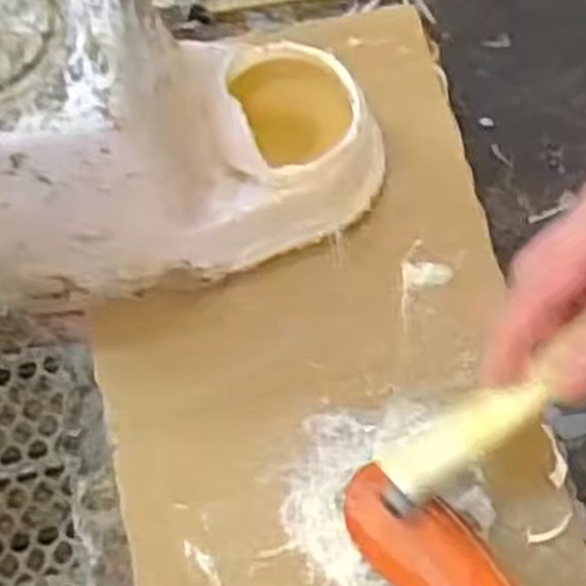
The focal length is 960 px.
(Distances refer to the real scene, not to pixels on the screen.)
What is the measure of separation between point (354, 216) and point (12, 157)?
0.156 m

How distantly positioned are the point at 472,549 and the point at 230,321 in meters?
0.172

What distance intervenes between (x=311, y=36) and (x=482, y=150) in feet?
2.917

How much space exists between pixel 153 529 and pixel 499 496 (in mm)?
153

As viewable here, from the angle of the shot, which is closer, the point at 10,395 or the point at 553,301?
the point at 553,301

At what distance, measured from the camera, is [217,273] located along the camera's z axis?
463 millimetres

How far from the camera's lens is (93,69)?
37.8 cm

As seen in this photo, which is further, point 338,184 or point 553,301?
point 338,184

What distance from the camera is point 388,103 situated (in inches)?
19.87

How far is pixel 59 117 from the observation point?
374 mm

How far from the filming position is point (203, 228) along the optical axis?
43.7cm

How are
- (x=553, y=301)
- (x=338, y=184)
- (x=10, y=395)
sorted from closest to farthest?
(x=553, y=301) → (x=338, y=184) → (x=10, y=395)

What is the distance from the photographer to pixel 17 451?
0.543 m

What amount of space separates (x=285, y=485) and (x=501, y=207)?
1.009 metres

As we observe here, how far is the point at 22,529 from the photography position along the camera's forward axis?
520 mm

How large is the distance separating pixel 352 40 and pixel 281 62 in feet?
0.215

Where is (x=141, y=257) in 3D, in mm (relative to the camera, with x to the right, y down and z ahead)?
(-66, -14, 451)

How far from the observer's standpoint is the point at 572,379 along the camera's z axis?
0.350m

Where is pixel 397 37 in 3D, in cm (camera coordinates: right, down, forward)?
(5.5, -13.0, 51.3)

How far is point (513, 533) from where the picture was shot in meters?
0.400

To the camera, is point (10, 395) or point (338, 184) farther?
point (10, 395)

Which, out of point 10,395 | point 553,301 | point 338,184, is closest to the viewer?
point 553,301

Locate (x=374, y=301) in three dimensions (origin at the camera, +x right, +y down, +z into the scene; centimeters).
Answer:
(3.9, 0.4, 45.5)
